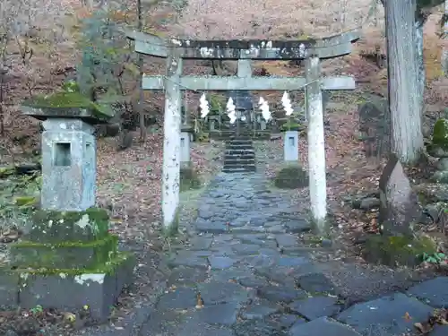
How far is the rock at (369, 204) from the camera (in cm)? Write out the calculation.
Opposite edges: (360, 203), (379, 203)
Physical size ≈ 37.2 cm
Apparent size = 379 − 360 = 19 px
Focal length ≈ 400 px
Depth = focal length × physical size ÷ apparent size = 400 × 37.2 ÷ 19 = 783.2 cm
